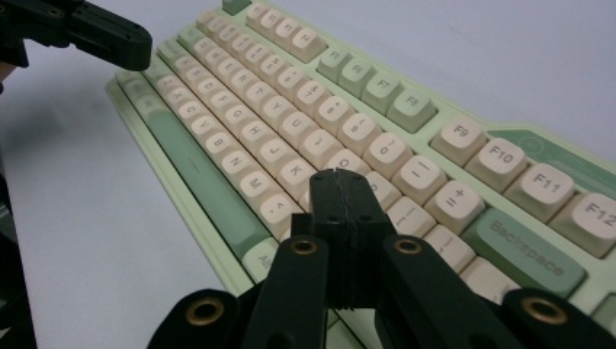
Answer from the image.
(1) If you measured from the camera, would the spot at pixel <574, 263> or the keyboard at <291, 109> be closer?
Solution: spot at pixel <574, 263>
